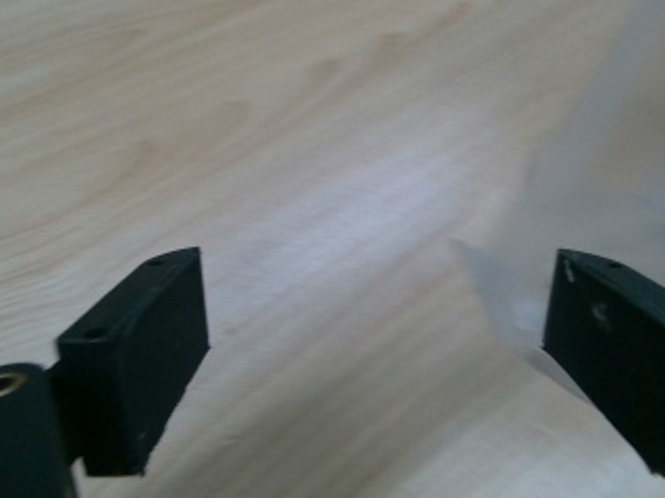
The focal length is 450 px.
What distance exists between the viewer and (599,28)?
0.783 ft

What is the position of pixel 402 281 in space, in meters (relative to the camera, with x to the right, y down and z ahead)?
(0.026, 0.012, 0.166)

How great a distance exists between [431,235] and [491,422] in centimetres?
7.0

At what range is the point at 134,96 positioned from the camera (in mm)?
191

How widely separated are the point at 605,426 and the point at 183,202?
16.9cm

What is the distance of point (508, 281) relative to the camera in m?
0.17

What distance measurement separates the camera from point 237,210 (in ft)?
0.57

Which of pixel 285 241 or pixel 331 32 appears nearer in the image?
pixel 285 241

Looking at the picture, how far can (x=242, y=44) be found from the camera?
21.0cm

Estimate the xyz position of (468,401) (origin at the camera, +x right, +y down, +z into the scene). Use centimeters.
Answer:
(4.5, 5.1, 15.0)

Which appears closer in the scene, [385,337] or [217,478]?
[217,478]

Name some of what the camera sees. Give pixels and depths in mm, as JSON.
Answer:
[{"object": "plastic bag", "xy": [657, 156], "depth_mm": 204}]

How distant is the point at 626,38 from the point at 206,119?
221 millimetres

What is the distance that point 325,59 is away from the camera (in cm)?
21.1

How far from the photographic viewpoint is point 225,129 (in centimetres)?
18.8

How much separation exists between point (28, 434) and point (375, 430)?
0.356ft

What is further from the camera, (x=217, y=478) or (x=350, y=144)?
(x=350, y=144)

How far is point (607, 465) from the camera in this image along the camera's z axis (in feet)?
0.47
